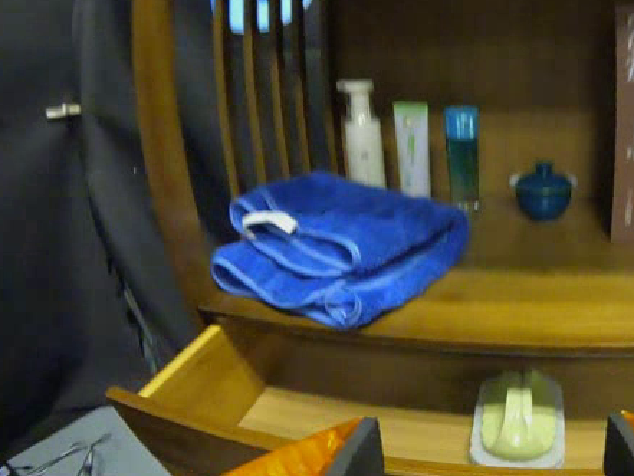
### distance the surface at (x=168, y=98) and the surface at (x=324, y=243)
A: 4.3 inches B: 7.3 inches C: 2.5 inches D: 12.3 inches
B

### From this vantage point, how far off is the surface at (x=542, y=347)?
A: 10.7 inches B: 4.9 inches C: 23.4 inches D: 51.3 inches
A

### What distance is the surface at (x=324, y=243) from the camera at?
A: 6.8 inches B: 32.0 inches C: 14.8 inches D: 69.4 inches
C

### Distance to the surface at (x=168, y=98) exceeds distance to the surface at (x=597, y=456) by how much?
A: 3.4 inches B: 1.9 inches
A

